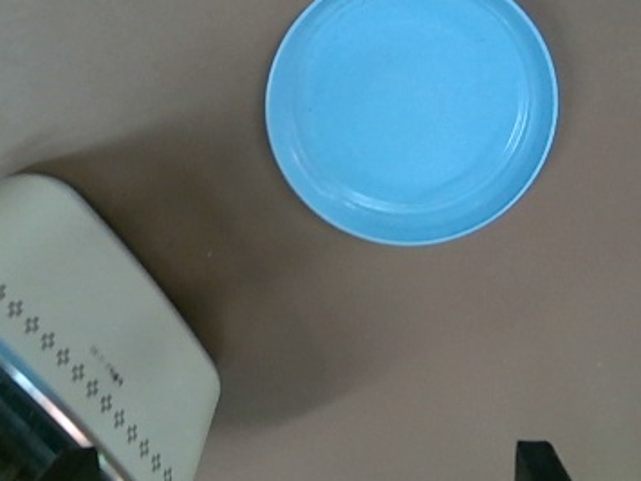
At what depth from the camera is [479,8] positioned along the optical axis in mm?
450

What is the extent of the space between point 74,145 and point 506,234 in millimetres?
332

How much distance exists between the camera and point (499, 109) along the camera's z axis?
19.01 inches

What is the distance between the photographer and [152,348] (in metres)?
0.51

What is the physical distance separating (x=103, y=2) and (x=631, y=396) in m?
0.52

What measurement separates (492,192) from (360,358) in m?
0.18

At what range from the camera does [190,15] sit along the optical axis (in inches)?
18.72

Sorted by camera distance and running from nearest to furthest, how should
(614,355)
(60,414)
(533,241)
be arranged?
(60,414)
(533,241)
(614,355)

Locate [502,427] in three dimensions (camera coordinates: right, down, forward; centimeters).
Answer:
(16.1, 16.4, 61.7)

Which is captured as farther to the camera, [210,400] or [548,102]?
[210,400]

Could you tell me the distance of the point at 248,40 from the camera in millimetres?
481

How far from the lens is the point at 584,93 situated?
481 mm

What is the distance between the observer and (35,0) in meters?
0.48

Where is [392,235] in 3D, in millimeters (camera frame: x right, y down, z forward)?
(54, -4, 522)

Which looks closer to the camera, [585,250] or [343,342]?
[585,250]

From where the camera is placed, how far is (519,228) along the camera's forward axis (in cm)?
53.1

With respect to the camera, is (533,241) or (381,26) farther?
(533,241)

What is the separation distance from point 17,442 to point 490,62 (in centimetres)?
37.9

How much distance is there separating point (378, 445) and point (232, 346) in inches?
6.37

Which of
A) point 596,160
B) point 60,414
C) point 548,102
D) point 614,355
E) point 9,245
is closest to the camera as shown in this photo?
point 60,414

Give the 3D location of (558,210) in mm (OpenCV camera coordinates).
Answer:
(182, -23, 523)

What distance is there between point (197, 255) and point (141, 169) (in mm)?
81

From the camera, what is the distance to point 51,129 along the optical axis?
1.704 feet
